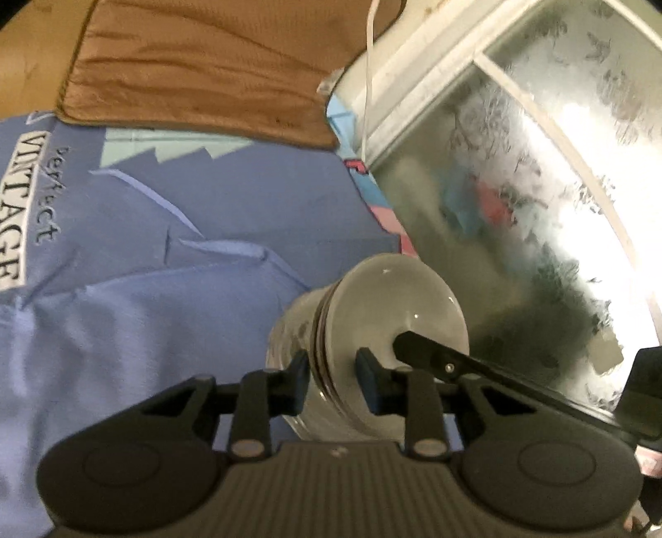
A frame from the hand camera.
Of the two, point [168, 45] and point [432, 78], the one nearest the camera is point [168, 45].
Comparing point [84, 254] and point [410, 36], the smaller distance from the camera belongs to point [84, 254].
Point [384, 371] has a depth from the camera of 11cm.
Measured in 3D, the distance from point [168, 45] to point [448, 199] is 45cm.
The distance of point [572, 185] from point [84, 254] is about 50cm.
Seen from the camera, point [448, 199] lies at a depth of 45cm.
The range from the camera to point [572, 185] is 30cm.
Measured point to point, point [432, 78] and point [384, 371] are 48cm apart.
